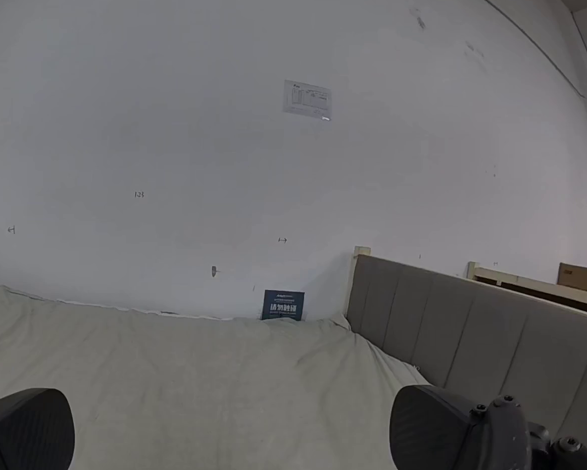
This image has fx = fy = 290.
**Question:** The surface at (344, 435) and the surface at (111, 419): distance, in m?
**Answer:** 0.431 metres

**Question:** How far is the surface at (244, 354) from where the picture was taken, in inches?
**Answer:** 29.4 inches

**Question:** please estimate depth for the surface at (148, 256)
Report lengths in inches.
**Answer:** 40.6 inches

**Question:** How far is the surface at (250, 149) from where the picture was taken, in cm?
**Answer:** 113.8 centimetres

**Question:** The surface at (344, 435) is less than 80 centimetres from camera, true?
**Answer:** Yep

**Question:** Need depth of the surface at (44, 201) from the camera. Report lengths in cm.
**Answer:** 88.3 centimetres

